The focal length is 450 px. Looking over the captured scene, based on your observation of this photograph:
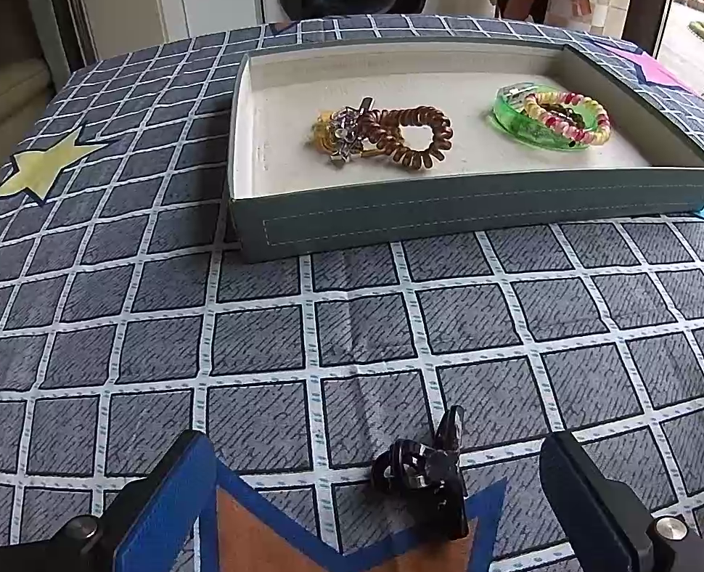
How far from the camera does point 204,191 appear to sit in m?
0.25

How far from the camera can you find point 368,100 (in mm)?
274

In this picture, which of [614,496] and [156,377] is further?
[156,377]

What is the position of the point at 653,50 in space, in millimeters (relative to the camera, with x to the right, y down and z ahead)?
(871, -716, 965)

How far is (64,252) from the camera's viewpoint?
0.728 ft

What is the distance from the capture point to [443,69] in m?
0.35

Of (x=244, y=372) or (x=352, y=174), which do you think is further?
(x=352, y=174)

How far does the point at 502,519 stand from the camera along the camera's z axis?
0.12 metres

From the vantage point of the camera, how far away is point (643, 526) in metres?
0.06

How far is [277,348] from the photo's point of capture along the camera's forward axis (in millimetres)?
173

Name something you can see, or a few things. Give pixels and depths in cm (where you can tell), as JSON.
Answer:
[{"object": "tabletop", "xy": [263, 324], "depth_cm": 18.2}, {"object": "brown coil hair tie", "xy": [408, 139]}, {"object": "green bangle", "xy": [550, 121]}, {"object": "tray", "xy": [467, 212], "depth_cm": 20.4}]

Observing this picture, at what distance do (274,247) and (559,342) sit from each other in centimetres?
13.1

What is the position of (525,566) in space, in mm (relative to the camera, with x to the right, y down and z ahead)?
(54, 88, 113)

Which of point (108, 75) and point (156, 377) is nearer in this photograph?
point (156, 377)

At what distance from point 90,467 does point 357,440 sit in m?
0.10

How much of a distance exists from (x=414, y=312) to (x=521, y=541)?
0.323ft

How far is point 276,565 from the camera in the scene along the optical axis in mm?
119

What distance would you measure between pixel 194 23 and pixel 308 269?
1.49 m
